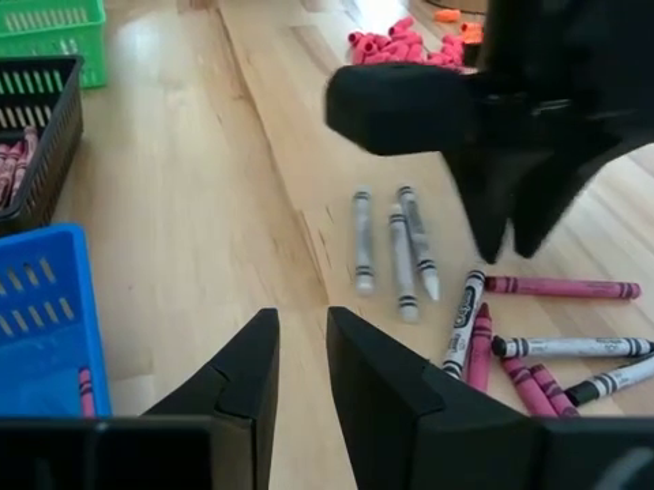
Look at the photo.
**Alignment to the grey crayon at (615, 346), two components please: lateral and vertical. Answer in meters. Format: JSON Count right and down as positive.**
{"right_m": 0.155, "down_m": 0.061}

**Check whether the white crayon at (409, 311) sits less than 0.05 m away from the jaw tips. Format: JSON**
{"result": false}

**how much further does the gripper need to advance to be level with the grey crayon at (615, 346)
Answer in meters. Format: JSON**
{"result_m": 0.083}

